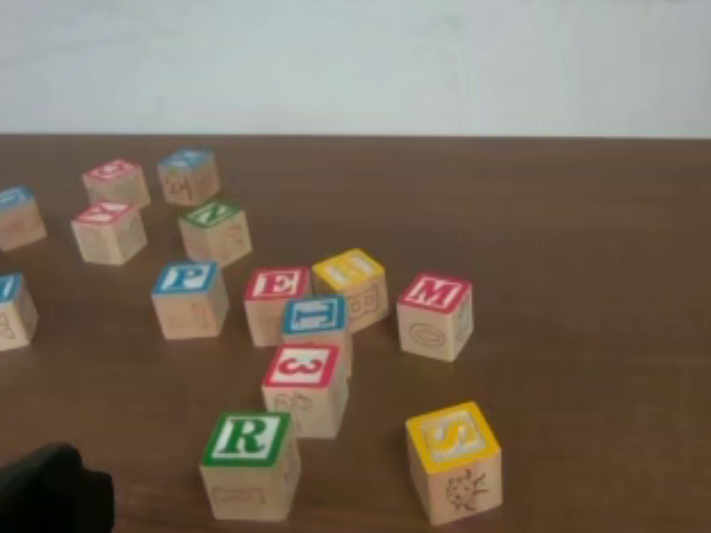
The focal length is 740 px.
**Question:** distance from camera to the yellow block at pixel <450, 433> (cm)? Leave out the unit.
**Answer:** 29.4

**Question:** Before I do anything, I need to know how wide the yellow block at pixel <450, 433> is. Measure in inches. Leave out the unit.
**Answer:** 1.2

